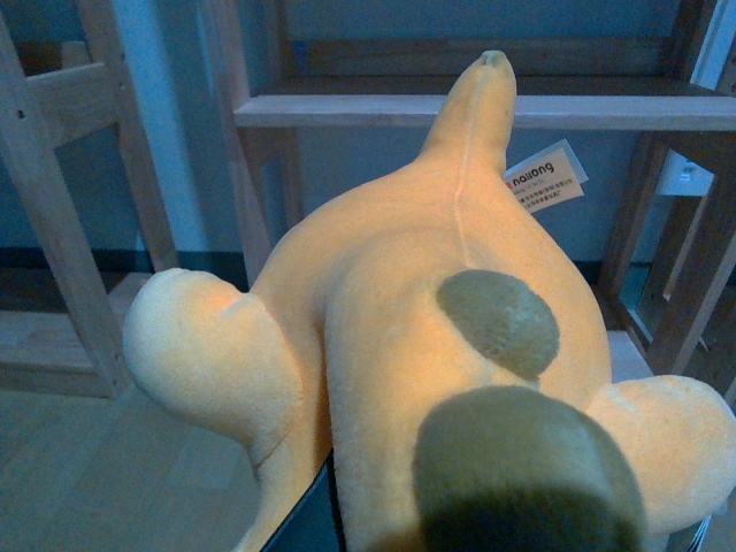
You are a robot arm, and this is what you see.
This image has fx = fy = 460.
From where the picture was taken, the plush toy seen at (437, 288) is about 7.3 cm away.
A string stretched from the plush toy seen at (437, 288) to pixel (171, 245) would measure 96.5 cm.
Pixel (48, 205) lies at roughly 64.2 cm from the camera.
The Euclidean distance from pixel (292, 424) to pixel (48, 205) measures 69.3 cm.
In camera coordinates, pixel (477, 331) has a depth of 6.6 cm.
